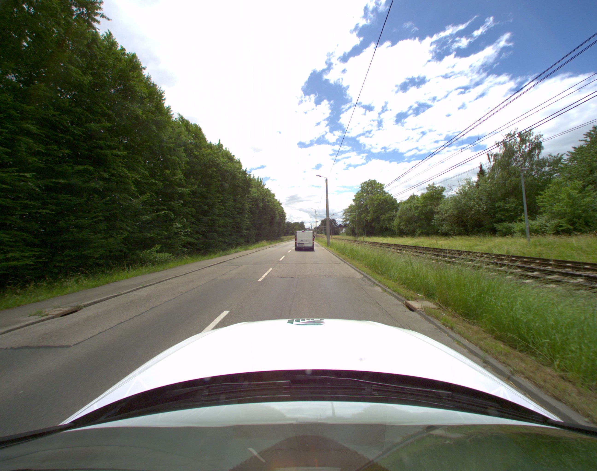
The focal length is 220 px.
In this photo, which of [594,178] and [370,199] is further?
[370,199]

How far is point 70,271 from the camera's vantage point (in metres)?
9.13

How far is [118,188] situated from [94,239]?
3.31m

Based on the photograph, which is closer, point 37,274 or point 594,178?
point 37,274

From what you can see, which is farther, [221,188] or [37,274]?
[221,188]

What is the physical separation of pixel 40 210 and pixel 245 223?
79.2 feet

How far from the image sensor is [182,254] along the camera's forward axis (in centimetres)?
1630

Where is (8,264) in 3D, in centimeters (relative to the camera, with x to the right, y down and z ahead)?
(-922, 94, 700)

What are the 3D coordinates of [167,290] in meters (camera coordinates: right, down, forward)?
(-4.14, 1.69, 6.84)

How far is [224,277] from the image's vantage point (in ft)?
27.8

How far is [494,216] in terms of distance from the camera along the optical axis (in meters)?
30.2

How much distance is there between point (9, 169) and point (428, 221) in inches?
1865

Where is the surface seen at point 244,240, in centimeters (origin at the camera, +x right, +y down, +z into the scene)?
(-879, 90, 3392)

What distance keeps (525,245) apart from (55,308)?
24.8 m

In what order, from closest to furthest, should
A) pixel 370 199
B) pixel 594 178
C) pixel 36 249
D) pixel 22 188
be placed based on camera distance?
1. pixel 22 188
2. pixel 36 249
3. pixel 594 178
4. pixel 370 199

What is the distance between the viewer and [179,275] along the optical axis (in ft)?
30.7

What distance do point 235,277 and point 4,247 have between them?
7.31m

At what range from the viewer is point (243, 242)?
116 ft

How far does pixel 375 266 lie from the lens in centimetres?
885

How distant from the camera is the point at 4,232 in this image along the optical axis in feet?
23.8

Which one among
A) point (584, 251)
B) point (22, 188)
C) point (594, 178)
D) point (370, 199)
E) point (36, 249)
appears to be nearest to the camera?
point (22, 188)

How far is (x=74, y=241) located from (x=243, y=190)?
2240 cm

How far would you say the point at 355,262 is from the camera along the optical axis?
11.5 m
